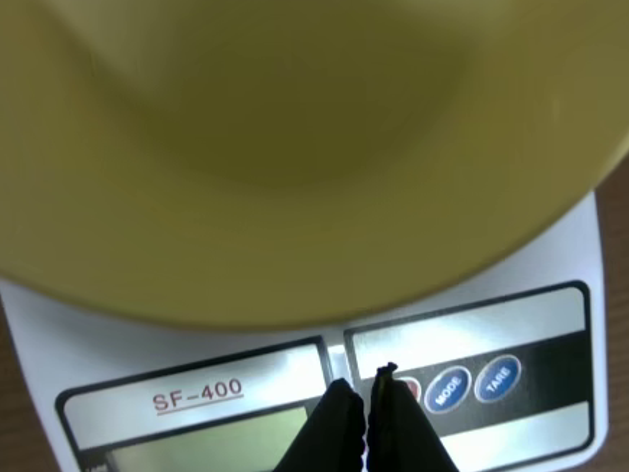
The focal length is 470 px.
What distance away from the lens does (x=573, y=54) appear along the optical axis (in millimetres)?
70

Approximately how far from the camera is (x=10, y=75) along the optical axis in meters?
0.074

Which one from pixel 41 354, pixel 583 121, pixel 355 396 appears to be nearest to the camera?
pixel 583 121

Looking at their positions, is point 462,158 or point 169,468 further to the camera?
point 169,468

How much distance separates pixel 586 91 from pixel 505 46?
27 millimetres

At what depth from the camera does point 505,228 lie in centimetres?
5.9

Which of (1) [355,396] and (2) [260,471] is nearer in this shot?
(1) [355,396]

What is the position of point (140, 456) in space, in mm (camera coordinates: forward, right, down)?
(127, -45, 58)

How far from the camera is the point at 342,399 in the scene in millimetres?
83

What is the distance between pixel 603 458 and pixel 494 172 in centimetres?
13.7

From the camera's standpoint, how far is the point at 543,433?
0.129 m

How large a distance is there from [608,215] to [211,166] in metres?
0.123

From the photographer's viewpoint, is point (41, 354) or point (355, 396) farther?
point (41, 354)

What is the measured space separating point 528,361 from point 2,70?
0.130 meters

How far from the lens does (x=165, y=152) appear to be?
0.088 meters

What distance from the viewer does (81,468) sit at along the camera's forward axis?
0.127 meters

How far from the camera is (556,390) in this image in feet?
0.414

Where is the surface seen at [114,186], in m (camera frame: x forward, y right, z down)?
(0.074, -0.029, -0.007)

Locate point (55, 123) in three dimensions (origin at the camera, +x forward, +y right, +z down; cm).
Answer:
(7.6, -3.9, -1.7)

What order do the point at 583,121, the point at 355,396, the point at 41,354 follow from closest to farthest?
1. the point at 583,121
2. the point at 355,396
3. the point at 41,354

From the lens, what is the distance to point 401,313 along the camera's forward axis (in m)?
0.120

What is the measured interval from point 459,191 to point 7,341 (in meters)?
0.137

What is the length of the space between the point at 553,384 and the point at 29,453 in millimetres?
155
